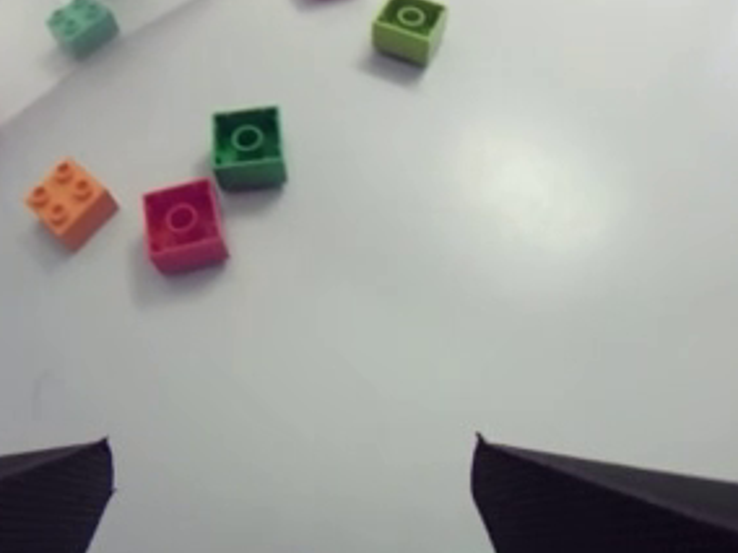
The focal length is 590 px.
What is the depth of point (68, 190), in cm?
25.9
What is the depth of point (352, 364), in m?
0.239
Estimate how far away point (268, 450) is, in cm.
23.0
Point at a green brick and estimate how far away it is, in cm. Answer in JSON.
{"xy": [248, 151], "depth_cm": 25.5}
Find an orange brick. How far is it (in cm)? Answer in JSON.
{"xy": [68, 201], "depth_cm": 25.7}
